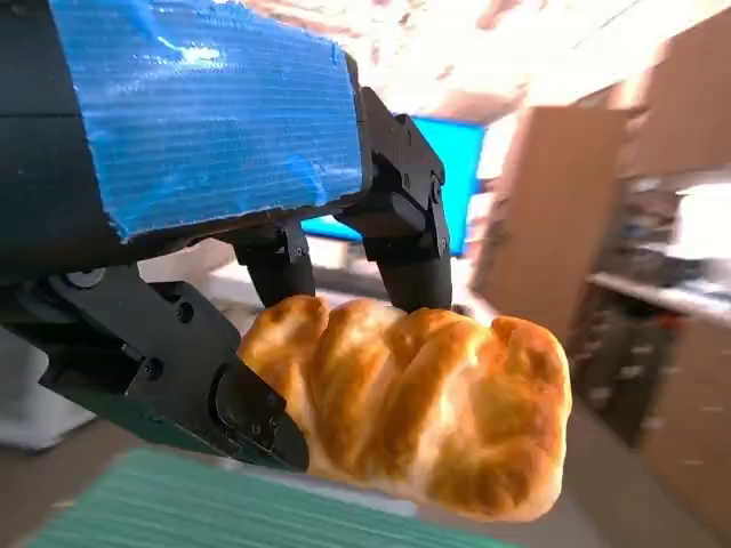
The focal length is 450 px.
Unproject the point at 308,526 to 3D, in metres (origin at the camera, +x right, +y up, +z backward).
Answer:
(-0.046, -0.207, -0.367)

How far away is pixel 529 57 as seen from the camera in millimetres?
4370

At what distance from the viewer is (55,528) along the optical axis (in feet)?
1.01

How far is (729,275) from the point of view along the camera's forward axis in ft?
7.15

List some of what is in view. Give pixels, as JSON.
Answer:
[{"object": "bread", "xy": [417, 399]}]

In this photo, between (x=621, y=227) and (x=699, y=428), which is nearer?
(x=699, y=428)

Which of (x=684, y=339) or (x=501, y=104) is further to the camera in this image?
(x=501, y=104)

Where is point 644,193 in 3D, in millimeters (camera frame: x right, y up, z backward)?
(1752, 520, -2772)

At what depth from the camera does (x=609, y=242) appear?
9.400 feet

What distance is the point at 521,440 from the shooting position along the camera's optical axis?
0.12 meters

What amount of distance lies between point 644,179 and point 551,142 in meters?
0.67

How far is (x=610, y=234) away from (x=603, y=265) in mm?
203

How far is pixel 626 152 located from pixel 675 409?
5.577 ft

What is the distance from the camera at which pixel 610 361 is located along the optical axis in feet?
8.01

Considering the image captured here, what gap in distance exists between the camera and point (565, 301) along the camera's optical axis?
2.98 metres

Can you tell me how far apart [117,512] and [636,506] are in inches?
74.67

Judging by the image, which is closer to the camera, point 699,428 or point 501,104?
point 699,428

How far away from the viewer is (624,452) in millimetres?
2079
